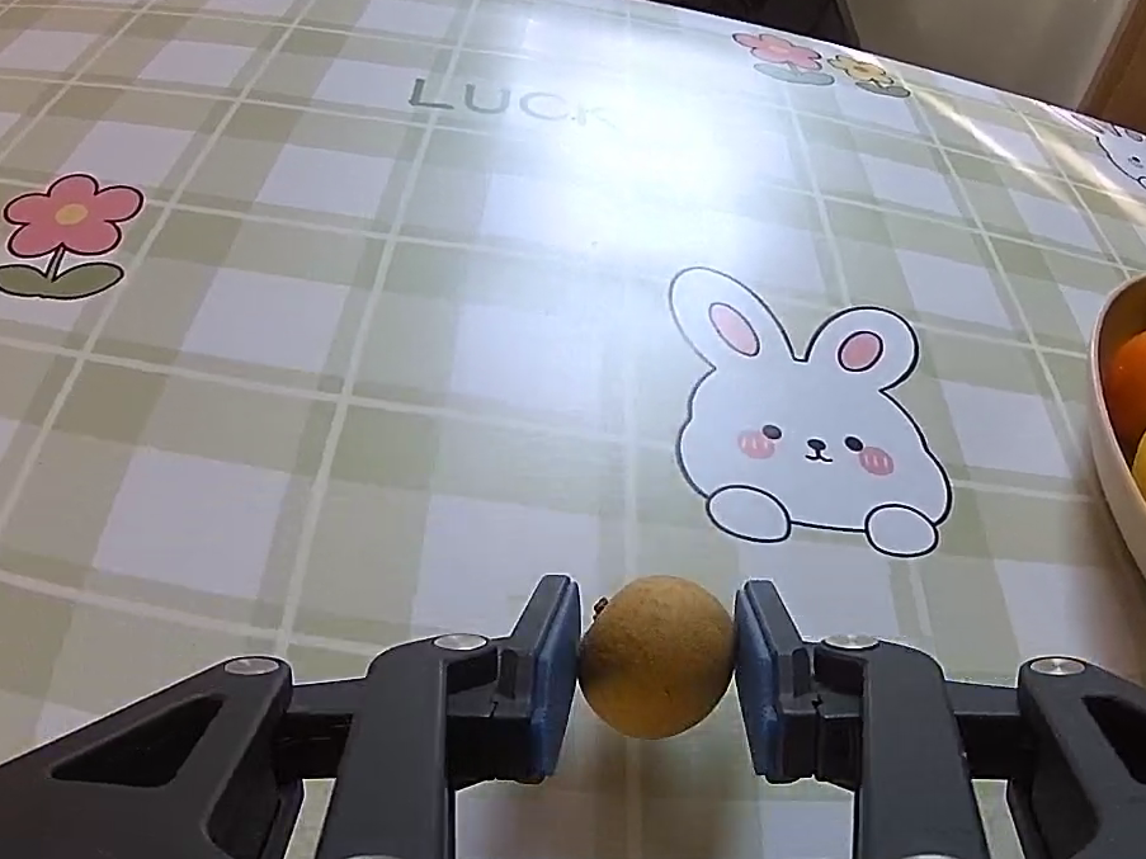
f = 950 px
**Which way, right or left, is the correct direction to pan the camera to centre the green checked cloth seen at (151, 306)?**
left

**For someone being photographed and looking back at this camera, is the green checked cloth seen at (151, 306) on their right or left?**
right

